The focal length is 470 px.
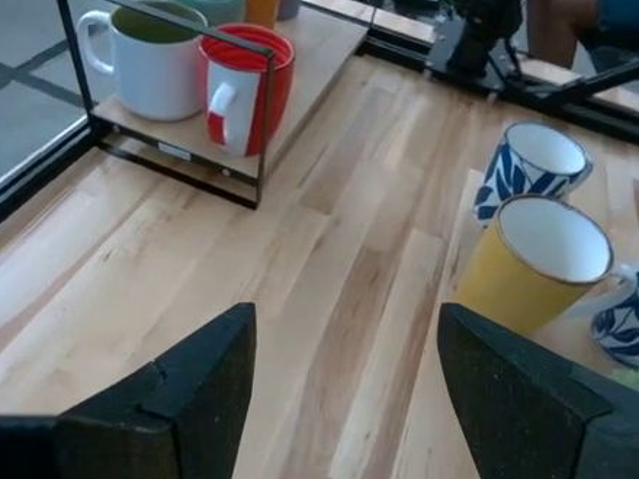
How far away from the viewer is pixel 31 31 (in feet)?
7.217

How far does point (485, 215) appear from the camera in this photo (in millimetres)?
529

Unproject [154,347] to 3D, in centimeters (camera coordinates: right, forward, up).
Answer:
(-13.5, 38.0, -8.8)

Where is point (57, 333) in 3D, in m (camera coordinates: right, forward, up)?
(-0.212, 0.374, -0.076)

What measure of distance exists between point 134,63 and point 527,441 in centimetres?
47.5

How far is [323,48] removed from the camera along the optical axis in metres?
0.669

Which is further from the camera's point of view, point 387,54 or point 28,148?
point 28,148

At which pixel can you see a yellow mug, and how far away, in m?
(540,263), 0.385 m

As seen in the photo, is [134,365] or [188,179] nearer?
[134,365]

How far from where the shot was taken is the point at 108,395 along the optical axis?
0.063 metres

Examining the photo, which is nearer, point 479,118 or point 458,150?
point 458,150

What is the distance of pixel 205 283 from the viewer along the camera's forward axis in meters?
0.430

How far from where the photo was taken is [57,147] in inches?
19.39

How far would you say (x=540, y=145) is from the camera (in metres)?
0.491

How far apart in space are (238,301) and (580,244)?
294 millimetres

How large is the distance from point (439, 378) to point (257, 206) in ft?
0.817

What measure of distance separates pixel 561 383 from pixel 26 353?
398 mm

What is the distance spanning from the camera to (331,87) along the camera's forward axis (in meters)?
0.689
